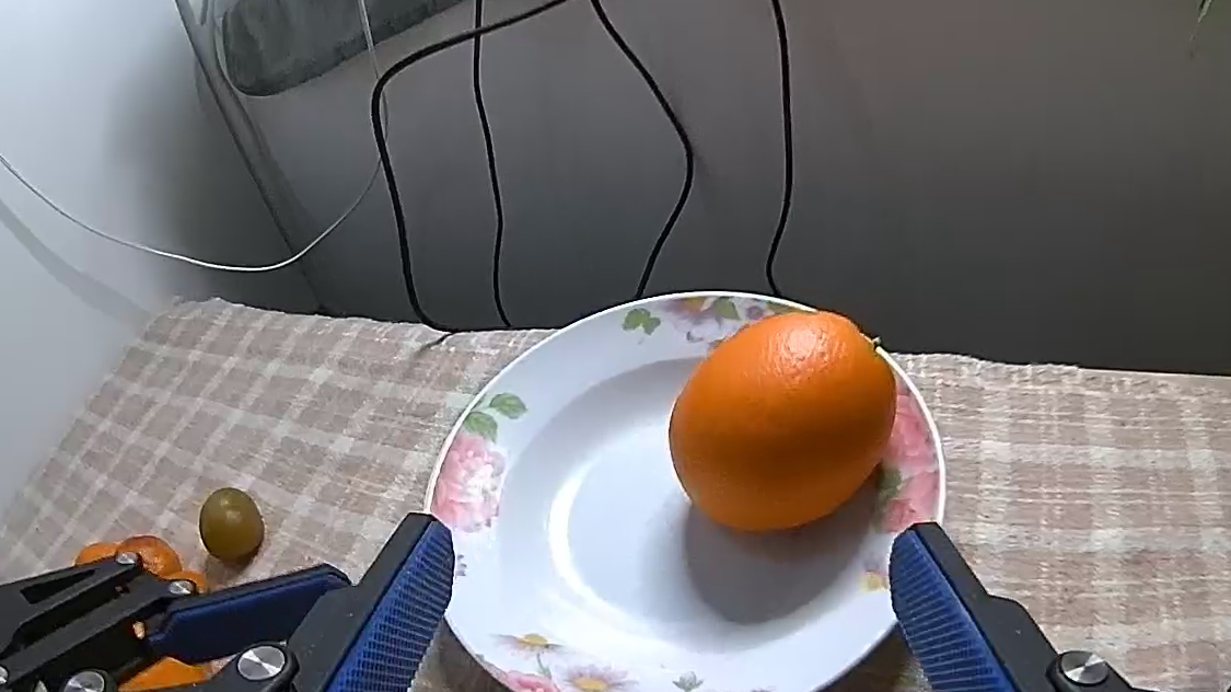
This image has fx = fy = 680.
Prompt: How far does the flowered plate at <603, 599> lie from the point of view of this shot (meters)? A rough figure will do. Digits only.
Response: 0.22

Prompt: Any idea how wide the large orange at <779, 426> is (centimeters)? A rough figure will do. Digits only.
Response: 7

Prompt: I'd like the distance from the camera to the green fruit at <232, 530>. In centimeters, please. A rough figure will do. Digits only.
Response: 25

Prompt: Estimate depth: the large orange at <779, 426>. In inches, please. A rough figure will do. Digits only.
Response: 7

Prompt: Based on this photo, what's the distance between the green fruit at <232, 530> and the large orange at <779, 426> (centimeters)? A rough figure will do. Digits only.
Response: 24

